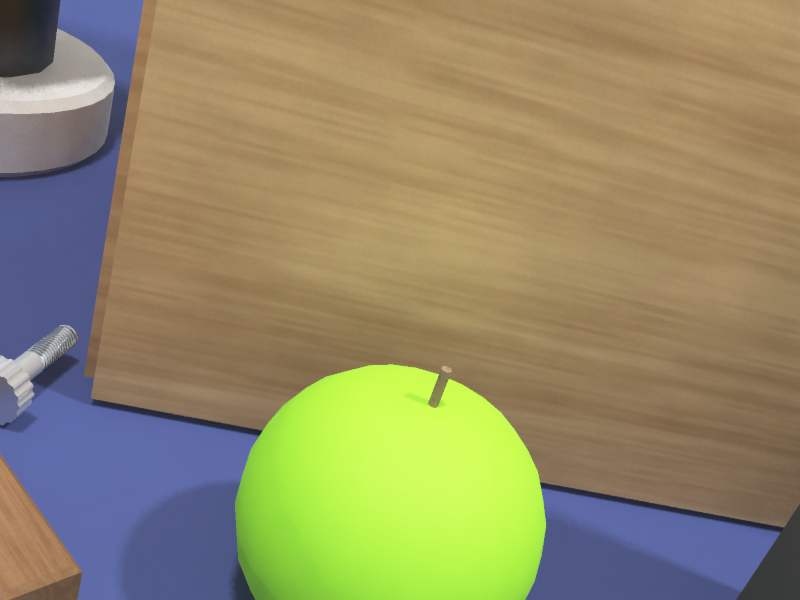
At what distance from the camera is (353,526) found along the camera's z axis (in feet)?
0.64

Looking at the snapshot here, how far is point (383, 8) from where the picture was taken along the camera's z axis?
0.23 meters

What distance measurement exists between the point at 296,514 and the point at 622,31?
14.7 centimetres

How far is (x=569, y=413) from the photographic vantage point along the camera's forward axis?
0.994 feet

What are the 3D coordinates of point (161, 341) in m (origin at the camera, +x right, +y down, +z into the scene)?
(-0.072, 0.012, 0.278)

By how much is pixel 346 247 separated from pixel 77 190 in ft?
0.63

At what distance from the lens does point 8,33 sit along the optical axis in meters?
0.39

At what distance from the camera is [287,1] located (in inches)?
9.08

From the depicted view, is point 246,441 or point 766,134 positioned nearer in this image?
point 766,134

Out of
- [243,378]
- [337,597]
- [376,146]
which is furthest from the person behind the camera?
[243,378]

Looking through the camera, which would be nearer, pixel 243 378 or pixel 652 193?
pixel 652 193

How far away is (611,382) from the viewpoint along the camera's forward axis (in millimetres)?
298

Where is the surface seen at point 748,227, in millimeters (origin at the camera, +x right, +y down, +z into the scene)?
(103, -21, 273)

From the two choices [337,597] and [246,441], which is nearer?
[337,597]

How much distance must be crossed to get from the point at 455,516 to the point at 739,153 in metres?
0.14

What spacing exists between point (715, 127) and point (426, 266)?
9.0cm

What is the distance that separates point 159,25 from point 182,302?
8.0cm

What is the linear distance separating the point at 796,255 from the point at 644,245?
0.157 feet

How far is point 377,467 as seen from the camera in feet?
0.65

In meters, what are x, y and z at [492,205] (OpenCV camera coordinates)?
(0.026, -0.027, 0.263)

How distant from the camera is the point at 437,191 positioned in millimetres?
260

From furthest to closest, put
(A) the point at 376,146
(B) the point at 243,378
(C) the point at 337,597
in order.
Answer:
(B) the point at 243,378, (A) the point at 376,146, (C) the point at 337,597

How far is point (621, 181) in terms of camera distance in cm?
26.2
